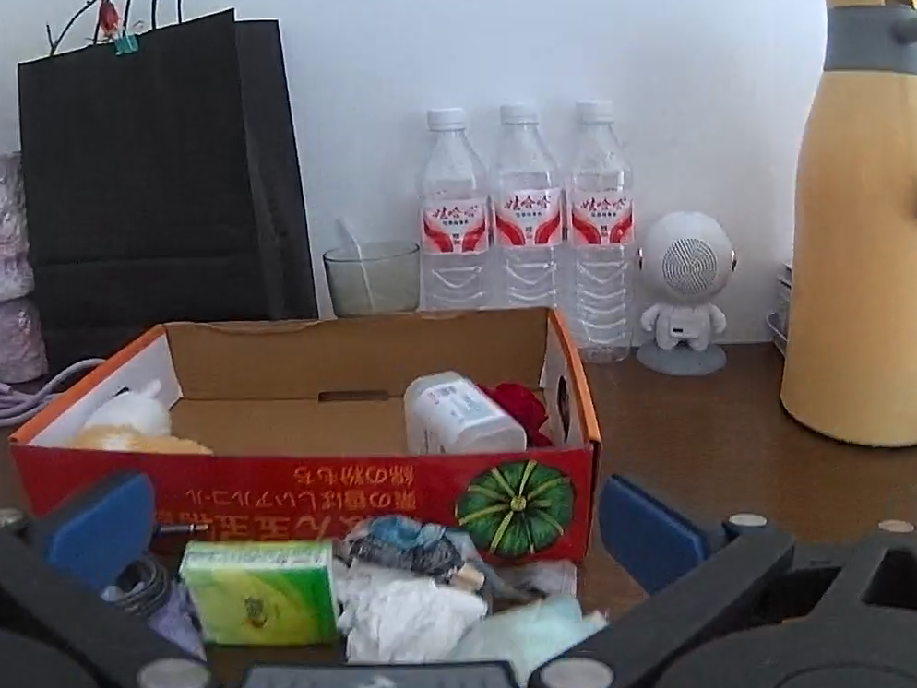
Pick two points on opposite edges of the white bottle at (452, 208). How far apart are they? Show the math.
Real size ≈ 5.6 cm
Edge pixels: (422, 209), (488, 208)
Size in the image = √((488 − 422)² + (209 − 208)²) = 66 px
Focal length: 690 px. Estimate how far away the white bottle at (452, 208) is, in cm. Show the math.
Depth = focal length × real size / size in the image = 690 × 5.6 / 66 = 58.5 cm
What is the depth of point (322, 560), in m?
0.278
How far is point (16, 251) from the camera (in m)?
0.624
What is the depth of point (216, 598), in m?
0.279
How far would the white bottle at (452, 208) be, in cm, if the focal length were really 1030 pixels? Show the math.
Depth = focal length × real size / size in the image = 1030 × 5.6 / 66 = 87.4 cm
